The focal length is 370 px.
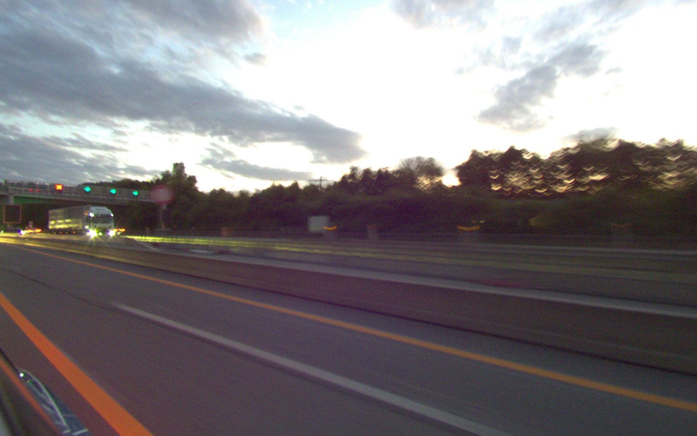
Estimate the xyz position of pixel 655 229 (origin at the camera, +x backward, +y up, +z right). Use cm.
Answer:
(-2467, -75, 2030)

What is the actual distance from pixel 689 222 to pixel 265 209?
4413 cm

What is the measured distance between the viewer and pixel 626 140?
4275cm

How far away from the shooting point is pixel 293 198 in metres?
51.1

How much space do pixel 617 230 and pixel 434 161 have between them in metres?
33.0

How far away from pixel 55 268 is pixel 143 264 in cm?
286

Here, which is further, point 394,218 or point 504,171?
point 504,171

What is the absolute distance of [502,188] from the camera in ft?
156

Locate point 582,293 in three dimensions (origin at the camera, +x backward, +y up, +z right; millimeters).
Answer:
(-7805, -1541, 4915)

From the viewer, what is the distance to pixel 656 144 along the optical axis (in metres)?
39.6

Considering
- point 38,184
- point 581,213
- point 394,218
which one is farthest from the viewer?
point 38,184

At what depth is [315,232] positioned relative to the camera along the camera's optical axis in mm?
43872

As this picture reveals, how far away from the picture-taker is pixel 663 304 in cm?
656

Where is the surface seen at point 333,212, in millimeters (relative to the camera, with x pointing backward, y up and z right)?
(-45280, 649, -1904)

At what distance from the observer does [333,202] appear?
46.0 m

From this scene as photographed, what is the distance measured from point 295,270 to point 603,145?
1699 inches

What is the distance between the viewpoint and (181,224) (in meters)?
67.6

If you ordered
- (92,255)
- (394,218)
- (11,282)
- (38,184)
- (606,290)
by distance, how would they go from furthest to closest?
(38,184), (394,218), (92,255), (11,282), (606,290)

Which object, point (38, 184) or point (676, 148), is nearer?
point (676, 148)

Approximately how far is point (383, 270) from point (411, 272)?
119cm

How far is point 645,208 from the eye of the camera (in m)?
26.2

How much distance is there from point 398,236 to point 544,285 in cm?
2507

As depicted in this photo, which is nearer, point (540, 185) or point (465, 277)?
point (465, 277)
